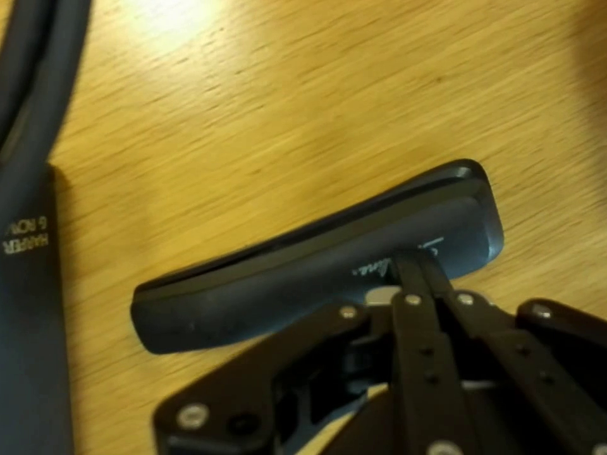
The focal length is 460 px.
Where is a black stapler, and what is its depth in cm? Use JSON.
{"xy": [298, 277], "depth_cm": 17.9}
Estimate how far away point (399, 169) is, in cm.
21.8
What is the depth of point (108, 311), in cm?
22.4
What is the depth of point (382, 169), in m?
0.218
